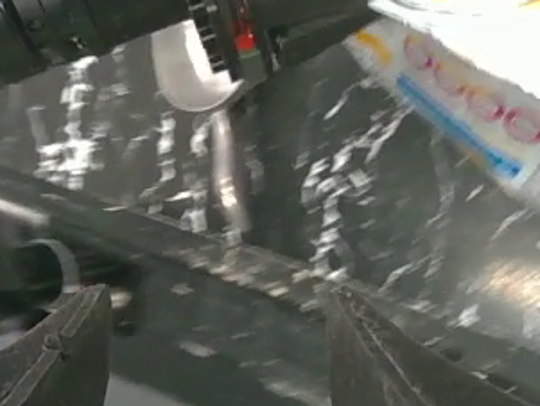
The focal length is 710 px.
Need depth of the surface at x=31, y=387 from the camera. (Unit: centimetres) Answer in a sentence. The camera sees the surface at x=31, y=387 at a depth of 8.9cm.
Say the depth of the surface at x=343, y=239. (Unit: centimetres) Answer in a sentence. Relative to the camera, the surface at x=343, y=239 sits at a depth of 53.9cm.
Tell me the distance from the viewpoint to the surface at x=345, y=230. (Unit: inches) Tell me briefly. The depth of the surface at x=345, y=230 is 21.2in.
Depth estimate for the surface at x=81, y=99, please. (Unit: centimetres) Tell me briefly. From the lens, the surface at x=81, y=99 is about 63.8cm away.
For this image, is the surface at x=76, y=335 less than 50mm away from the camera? nope
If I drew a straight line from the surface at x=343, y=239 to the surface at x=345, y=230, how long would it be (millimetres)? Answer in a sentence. In the real scene, the surface at x=343, y=239 and the surface at x=345, y=230 are separated by 7mm, point to point.
